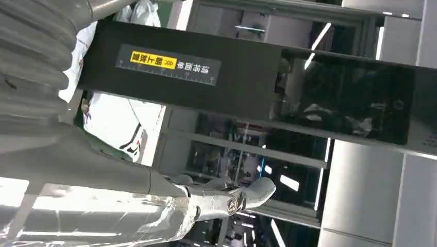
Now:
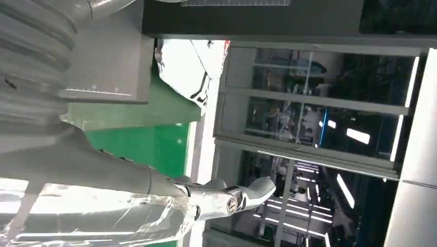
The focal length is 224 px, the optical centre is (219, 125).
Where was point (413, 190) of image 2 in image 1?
[331, 237]
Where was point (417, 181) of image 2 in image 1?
[334, 229]
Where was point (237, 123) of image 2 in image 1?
[176, 166]
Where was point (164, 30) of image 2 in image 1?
[94, 85]
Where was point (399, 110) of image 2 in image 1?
[320, 164]
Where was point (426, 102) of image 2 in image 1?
[339, 158]
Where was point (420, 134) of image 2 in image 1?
[335, 185]
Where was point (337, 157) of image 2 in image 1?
[269, 205]
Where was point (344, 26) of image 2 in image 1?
[258, 111]
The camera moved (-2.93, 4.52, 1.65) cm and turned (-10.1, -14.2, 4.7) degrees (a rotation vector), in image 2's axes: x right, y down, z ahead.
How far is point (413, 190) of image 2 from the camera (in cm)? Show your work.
In image 1: (331, 237)
Lens distortion: small
Without the rotation = (331, 237) rotated by (10.1, 14.2, -4.7) degrees = (409, 193)
Disparity in x = 409 - 413 = -4 px, too small to triangulate
Depth by eye ≈ 186.0 cm
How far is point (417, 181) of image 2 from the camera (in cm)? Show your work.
In image 1: (334, 229)
Lens distortion: small
Without the rotation = (334, 229) rotated by (10.1, 14.2, -4.7) degrees = (413, 185)
Disparity in x = 413 - 417 = -4 px, too small to triangulate
Depth by eye ≈ 184.5 cm
